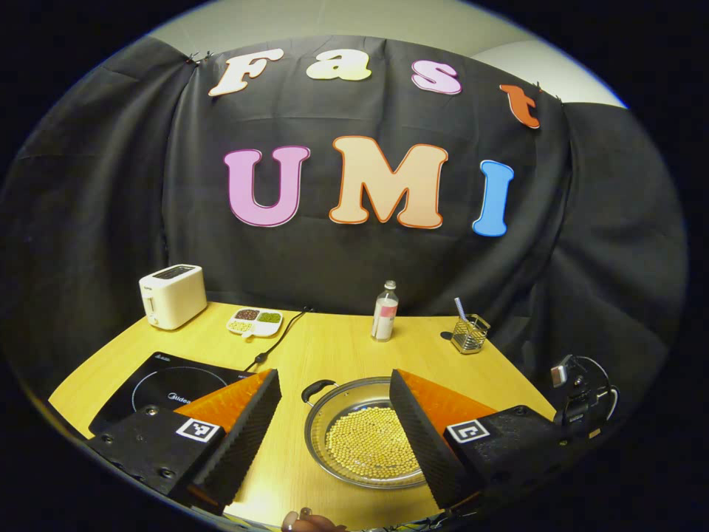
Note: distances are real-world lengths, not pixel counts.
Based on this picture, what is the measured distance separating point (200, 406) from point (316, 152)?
2.381 feet

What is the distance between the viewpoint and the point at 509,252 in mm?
722

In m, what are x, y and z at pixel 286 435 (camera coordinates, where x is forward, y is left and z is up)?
(0.282, 0.105, -0.316)

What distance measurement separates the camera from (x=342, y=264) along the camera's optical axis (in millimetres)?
743

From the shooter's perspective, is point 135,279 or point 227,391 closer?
point 227,391

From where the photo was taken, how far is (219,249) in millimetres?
734

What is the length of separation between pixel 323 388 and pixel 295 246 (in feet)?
1.599

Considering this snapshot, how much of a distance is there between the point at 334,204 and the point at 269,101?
1.603 ft

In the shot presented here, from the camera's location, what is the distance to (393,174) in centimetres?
64.7

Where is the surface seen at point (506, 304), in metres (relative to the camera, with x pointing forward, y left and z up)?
(0.807, -0.618, -0.166)

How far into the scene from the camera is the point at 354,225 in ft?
2.320

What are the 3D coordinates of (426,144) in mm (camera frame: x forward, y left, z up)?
(618, -227, 424)

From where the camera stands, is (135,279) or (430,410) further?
(135,279)

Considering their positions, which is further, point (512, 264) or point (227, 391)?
point (512, 264)

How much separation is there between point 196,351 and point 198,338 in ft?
0.201

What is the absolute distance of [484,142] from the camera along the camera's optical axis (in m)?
0.607

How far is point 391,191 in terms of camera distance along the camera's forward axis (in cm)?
66.2

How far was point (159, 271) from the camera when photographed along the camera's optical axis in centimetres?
54.5

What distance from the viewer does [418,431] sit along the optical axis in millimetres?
82

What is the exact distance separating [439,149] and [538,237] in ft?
1.720

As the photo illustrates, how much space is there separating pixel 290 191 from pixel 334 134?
0.793 feet
